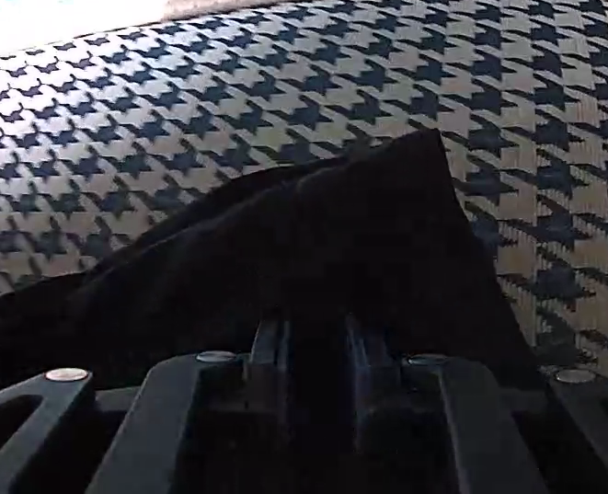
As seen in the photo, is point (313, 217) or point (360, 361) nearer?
point (360, 361)

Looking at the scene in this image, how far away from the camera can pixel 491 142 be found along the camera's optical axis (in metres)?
0.249

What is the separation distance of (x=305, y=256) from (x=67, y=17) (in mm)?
327

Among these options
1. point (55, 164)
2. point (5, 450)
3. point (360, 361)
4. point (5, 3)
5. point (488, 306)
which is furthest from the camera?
point (5, 3)

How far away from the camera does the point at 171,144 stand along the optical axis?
298 mm

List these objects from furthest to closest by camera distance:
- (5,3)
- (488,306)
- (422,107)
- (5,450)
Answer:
(5,3) → (422,107) → (488,306) → (5,450)

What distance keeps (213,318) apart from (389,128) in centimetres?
13.1

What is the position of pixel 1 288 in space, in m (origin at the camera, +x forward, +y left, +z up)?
(0.267, 0.126, -0.020)

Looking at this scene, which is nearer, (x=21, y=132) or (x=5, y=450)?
(x=5, y=450)

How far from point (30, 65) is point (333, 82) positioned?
20.8 centimetres

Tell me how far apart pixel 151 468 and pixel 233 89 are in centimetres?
26.3

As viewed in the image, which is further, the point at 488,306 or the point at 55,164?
the point at 55,164

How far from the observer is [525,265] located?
211 mm

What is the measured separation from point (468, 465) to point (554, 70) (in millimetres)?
234

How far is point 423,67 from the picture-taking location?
0.288 m

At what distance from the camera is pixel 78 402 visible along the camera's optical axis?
8.2 cm

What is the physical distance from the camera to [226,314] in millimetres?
167

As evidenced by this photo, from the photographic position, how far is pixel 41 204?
11.62 inches

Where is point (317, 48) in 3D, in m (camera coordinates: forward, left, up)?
(0.318, -0.006, 0.094)

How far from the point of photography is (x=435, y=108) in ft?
0.882

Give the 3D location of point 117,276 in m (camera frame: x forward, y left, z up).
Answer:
(0.181, 0.050, -0.009)

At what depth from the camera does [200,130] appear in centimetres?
29.9

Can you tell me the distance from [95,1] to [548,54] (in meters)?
0.290
